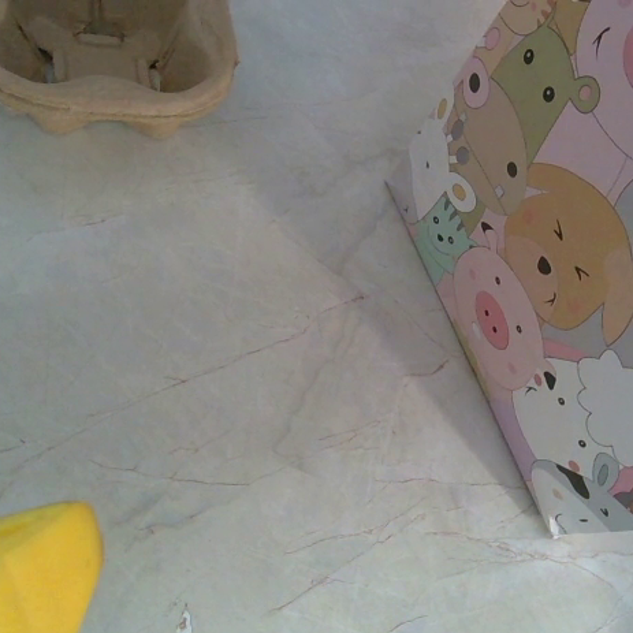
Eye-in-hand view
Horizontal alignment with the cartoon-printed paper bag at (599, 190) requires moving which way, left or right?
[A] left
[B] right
[B] right
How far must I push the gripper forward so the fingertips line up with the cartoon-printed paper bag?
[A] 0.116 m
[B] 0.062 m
[A] 0.116 m
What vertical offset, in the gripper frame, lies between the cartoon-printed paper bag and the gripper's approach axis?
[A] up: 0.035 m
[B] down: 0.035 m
[A] up: 0.035 m
